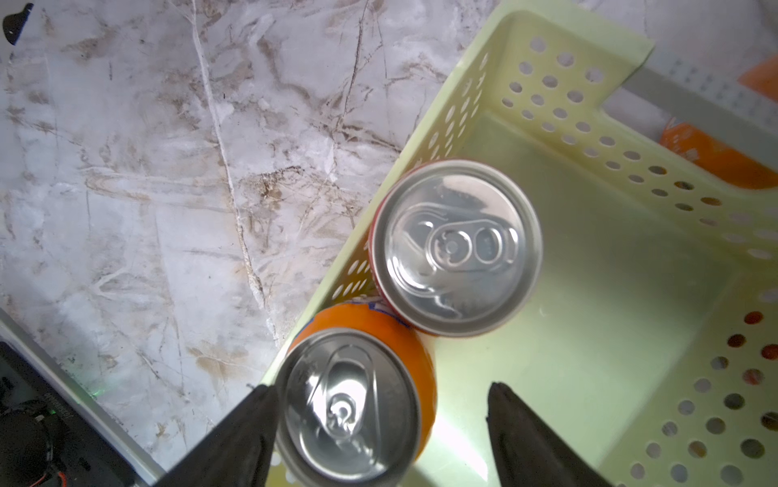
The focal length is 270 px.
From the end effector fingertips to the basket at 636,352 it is 18.7 cm.
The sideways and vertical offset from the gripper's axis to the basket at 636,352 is 16.6 cm right and 5.3 cm down.
